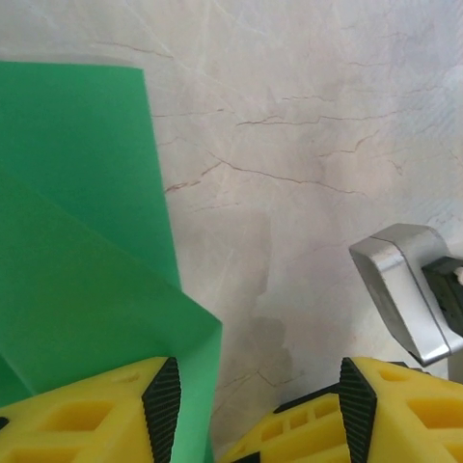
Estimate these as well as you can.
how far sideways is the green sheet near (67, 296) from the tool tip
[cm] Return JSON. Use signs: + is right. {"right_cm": -4.6}
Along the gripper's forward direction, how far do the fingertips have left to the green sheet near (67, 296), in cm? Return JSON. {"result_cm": 0.6}
